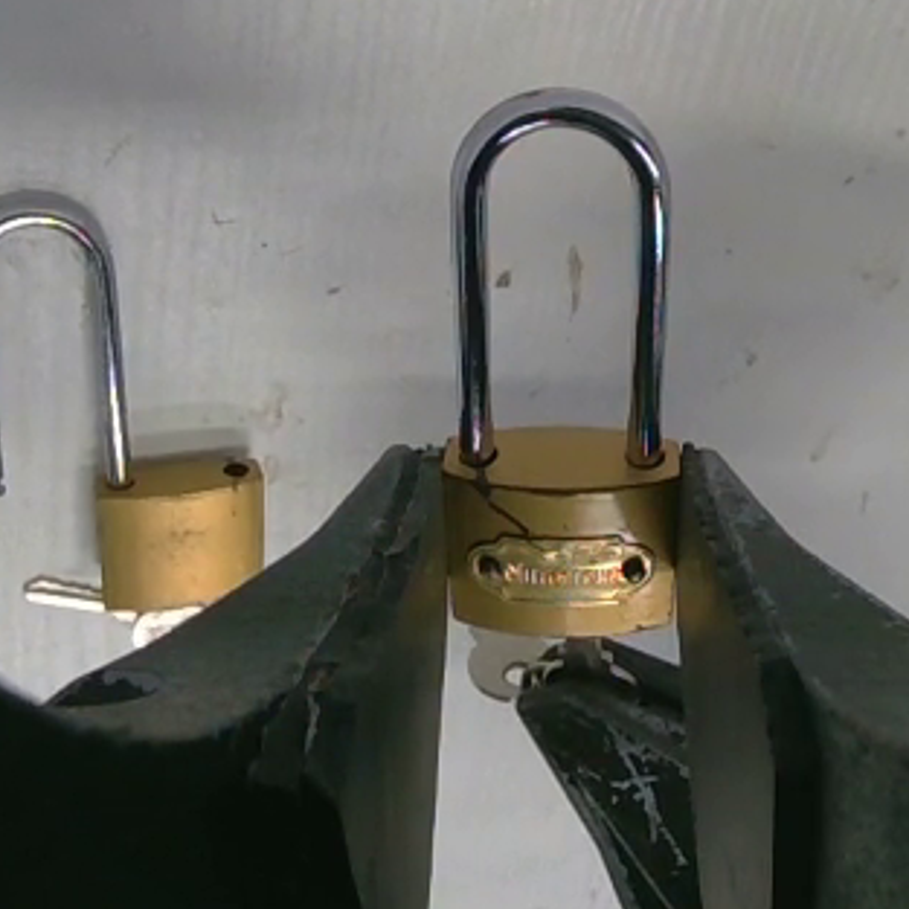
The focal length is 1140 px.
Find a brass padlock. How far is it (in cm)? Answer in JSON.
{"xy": [556, 512], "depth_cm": 13.0}
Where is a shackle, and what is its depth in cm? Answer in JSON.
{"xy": [538, 111], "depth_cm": 11.9}
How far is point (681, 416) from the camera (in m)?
0.271
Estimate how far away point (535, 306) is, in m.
0.238
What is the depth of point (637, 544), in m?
0.132
